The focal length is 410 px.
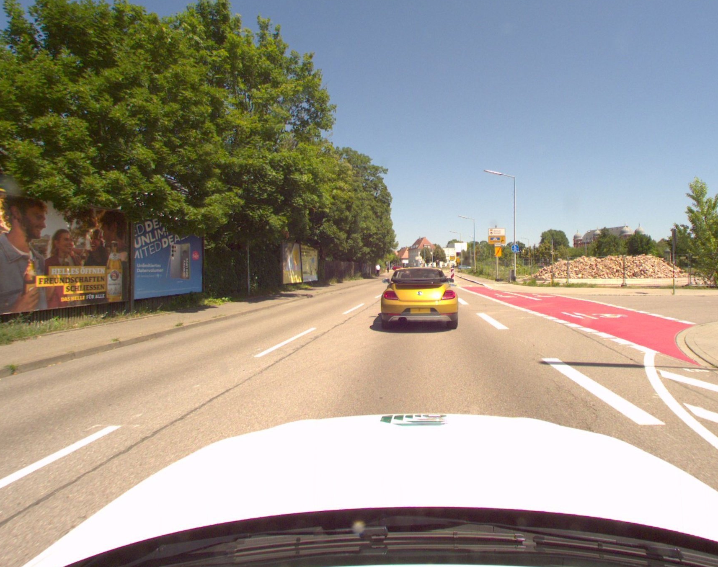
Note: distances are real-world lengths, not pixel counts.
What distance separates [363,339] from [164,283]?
349 inches

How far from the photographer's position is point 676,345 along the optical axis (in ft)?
23.1

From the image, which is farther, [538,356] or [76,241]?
[76,241]

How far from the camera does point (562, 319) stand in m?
10.6

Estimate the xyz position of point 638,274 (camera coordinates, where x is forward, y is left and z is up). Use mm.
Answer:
(36417, -27201, 754)

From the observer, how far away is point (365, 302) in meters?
17.6

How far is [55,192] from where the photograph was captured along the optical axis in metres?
9.84

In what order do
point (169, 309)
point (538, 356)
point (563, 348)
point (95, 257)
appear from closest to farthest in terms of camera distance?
1. point (538, 356)
2. point (563, 348)
3. point (95, 257)
4. point (169, 309)

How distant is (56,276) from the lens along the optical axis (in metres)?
10.8

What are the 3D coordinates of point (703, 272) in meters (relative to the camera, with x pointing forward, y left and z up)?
(21.42, -20.14, 0.58)

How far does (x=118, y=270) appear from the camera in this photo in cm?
1258

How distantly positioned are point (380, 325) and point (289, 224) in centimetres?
823

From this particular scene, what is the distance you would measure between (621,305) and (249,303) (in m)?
14.6

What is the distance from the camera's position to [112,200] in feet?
36.2

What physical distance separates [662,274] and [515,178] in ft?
61.3

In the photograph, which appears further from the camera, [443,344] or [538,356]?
[443,344]

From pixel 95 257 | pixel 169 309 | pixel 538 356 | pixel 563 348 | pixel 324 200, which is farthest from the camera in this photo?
pixel 324 200

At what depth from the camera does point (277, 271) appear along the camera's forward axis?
24053 mm

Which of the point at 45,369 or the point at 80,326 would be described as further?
the point at 80,326

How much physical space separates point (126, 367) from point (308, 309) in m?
8.73

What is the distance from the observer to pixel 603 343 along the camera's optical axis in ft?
24.1

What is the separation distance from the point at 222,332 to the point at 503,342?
6.90 metres

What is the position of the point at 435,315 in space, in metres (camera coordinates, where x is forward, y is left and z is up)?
(8.39, -1.63, -0.65)
